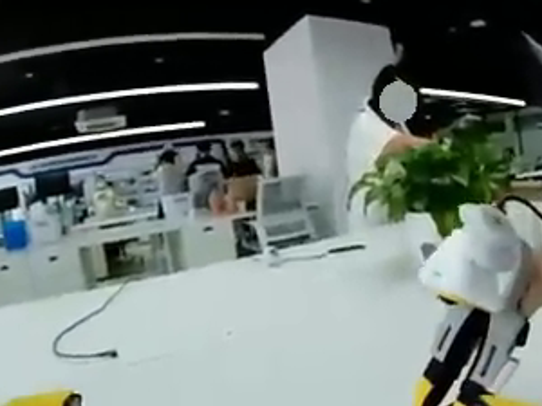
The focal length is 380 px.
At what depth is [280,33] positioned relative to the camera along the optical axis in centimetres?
365.5

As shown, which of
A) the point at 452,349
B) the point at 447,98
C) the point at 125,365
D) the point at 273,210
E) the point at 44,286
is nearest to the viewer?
the point at 452,349

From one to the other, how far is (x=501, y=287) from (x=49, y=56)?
14.123ft

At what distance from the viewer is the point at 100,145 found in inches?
192.75

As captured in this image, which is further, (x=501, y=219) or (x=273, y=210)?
(x=273, y=210)

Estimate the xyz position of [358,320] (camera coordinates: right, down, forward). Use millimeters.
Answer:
(144, 194, 598)

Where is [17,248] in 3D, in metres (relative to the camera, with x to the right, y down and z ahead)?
(-2.217, 0.377, 2.782)

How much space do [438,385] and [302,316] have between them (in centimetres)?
37.6

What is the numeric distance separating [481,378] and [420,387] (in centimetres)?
6.9

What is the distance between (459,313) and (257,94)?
5.475 meters

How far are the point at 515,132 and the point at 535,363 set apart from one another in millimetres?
6620

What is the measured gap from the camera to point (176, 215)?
3.512m

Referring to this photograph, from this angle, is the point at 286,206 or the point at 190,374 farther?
the point at 286,206

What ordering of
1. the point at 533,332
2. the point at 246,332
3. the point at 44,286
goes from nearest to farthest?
the point at 533,332
the point at 246,332
the point at 44,286

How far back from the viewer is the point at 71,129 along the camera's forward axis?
15.899ft

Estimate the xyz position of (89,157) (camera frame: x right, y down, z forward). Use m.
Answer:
(-2.512, -0.631, 4.839)

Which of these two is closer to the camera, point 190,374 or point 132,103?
point 190,374

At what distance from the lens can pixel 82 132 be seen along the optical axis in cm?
474.0

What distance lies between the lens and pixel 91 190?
15.822 ft

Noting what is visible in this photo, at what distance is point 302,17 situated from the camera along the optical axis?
130.59 inches

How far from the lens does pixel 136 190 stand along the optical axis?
5.020 metres

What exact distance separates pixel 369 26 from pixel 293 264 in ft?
10.220

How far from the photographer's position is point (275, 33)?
12.024ft
